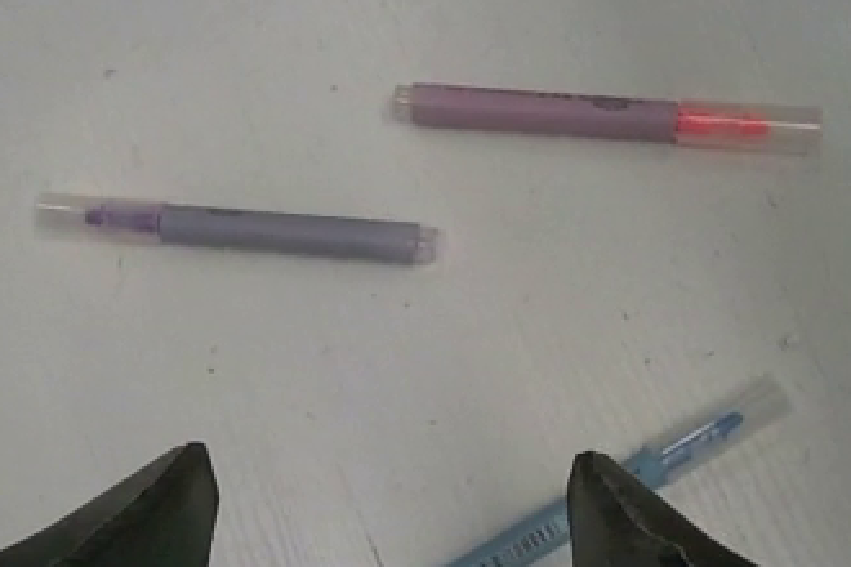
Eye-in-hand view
Horizontally, is the purple pen near <238, 225> to the left or right of the gripper in the frame?
left

In image coordinates, is the purple pen near <238, 225> located right or left of the blue pen near <511, 550>?
left

As seen in the frame, should the purple pen near <238, 225> be carried up or down to reach the blue pen near <511, 550>?
down

If the gripper moves 0.1 m forward, will its fingertips overshoot the blue pen near <511, 550>? True or false?
true

